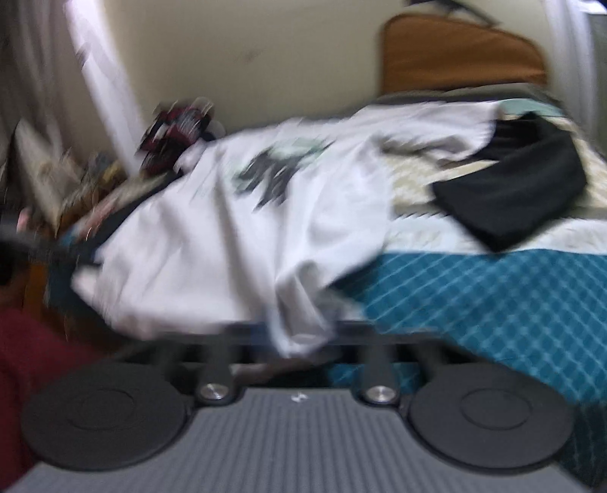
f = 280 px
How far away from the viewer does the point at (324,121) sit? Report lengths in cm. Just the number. 62.8
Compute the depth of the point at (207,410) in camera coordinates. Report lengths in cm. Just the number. 5.0
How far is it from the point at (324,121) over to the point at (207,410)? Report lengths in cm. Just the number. 66.8
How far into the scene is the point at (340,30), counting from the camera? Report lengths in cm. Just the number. 52.8
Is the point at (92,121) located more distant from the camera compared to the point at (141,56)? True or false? true
